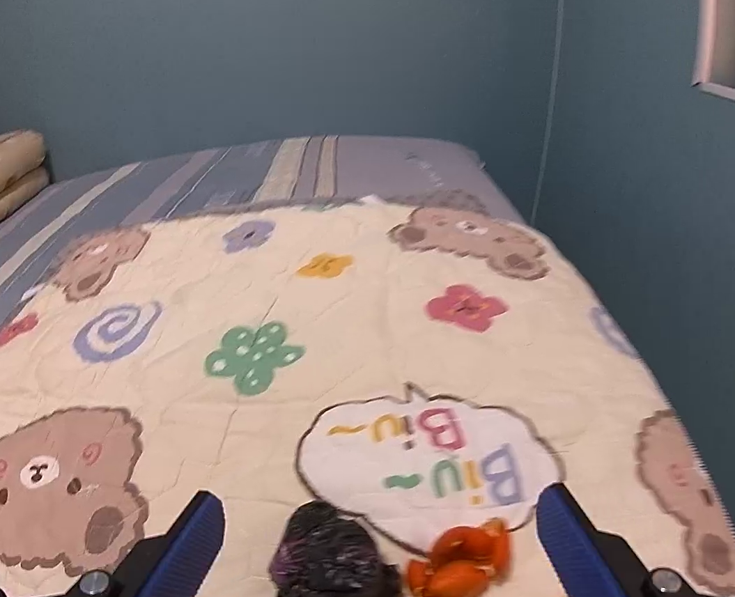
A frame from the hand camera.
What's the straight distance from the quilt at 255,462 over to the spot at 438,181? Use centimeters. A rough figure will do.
About 83 cm, straight-line.
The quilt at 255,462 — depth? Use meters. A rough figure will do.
Estimated at 0.30 m.
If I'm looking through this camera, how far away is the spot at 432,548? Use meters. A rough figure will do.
I'd estimate 0.22 m.
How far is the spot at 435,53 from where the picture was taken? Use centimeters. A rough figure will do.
I'd estimate 134 cm.
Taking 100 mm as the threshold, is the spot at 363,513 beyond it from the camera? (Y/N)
Y
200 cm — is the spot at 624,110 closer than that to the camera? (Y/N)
Y
